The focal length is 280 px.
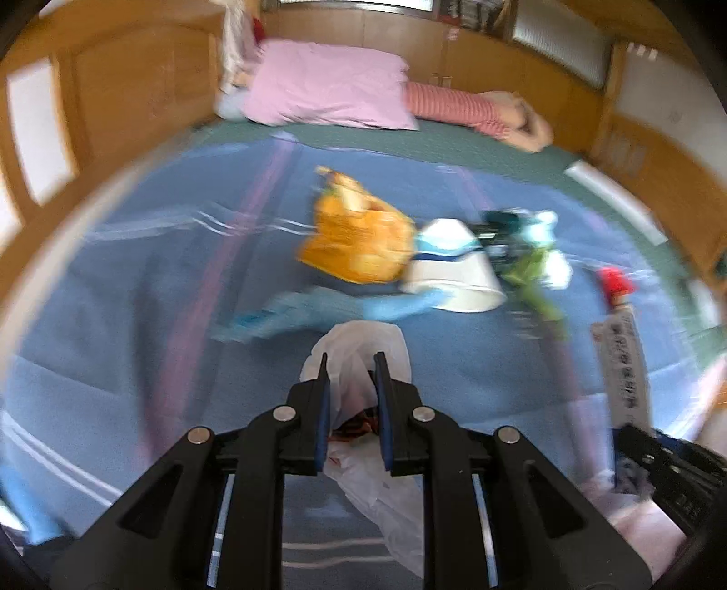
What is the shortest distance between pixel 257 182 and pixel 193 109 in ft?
1.69

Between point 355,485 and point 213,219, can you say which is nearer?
point 355,485

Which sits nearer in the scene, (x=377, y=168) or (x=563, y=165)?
(x=377, y=168)

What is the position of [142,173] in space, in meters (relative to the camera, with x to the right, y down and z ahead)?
(-0.456, -0.260, 0.442)

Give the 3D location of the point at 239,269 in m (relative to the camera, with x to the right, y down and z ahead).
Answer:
(-0.112, -0.022, 0.263)

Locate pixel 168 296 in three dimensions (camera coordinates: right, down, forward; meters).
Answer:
(-0.178, 0.004, 0.230)

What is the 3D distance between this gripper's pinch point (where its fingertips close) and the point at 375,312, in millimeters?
96

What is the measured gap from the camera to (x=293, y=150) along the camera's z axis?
482 millimetres

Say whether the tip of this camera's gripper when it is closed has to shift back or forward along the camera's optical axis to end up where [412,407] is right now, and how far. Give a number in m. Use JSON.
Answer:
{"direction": "back", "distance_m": 0.049}

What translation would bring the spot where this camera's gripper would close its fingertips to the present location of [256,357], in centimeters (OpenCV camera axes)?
(-7.3, 1.6, 7.2)

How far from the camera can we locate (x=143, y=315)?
211 mm

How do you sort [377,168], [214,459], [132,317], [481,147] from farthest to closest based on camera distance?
1. [481,147]
2. [377,168]
3. [132,317]
4. [214,459]

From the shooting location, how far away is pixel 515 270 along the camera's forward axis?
26.7 cm

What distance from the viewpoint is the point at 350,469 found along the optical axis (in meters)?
0.10

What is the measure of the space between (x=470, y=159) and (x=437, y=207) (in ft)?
1.04

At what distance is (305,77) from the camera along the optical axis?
63.1 centimetres

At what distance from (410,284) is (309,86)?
71.3cm

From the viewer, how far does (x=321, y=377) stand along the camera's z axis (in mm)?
95

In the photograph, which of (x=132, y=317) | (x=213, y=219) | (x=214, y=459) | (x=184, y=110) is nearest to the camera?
(x=214, y=459)

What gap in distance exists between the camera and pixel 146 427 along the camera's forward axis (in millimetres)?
142

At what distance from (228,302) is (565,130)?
6.003 feet

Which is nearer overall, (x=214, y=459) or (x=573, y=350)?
(x=214, y=459)

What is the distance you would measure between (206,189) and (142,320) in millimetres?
253

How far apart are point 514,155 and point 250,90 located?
81.5 centimetres

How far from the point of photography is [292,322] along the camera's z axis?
7.45 inches

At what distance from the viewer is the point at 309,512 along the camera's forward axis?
129 mm

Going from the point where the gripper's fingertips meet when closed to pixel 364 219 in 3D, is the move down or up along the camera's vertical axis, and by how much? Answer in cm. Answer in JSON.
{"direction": "up", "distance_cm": 10.0}
